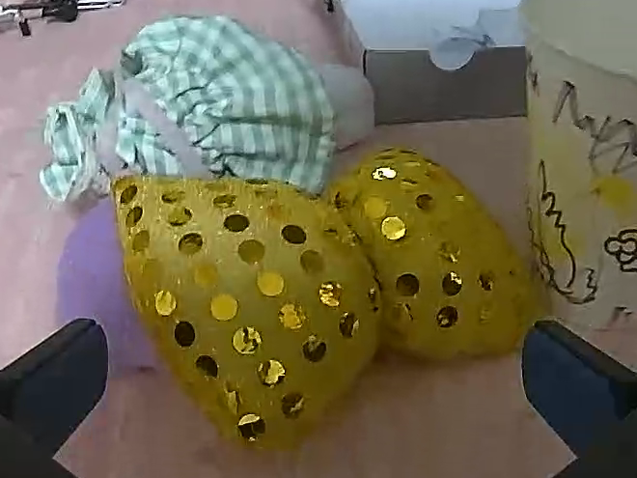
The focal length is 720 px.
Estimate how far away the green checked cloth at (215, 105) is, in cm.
23.0
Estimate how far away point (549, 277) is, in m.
0.209
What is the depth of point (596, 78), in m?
0.163
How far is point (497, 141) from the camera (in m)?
0.299
